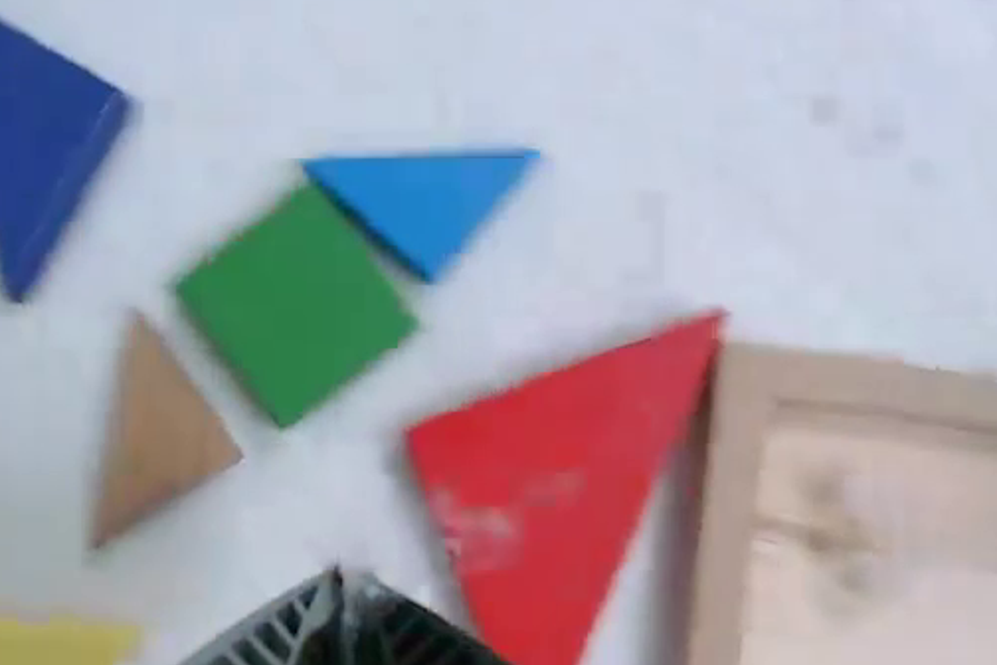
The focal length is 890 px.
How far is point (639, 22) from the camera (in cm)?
17.1
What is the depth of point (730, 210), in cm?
17.1
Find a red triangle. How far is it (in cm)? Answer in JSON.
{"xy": [556, 485], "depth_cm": 17.3}
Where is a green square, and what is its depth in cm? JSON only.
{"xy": [295, 301], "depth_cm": 17.1}
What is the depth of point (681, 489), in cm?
17.5
